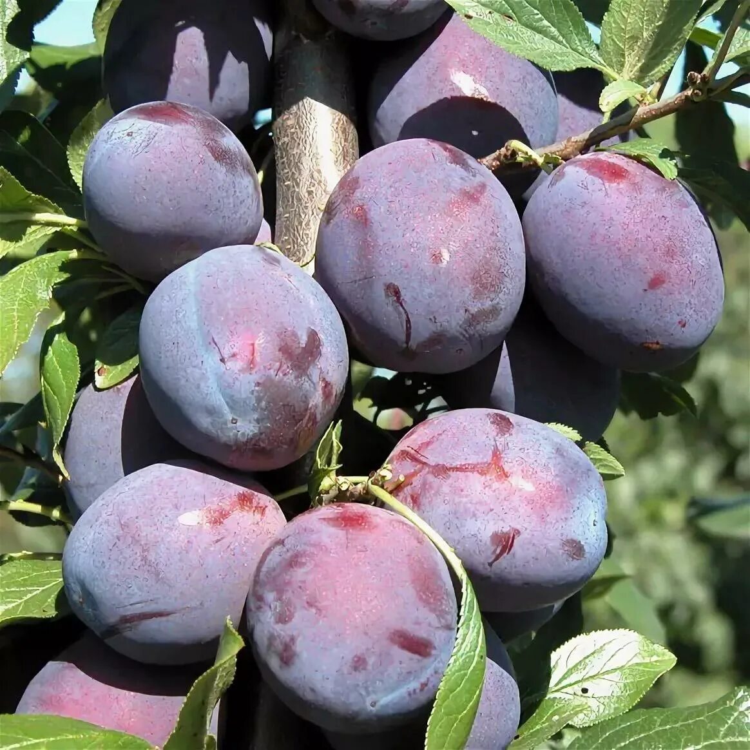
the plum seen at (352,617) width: 4.5 centimeters
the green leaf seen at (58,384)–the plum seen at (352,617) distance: 10.2 centimeters
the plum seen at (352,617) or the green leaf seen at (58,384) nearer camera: The plum
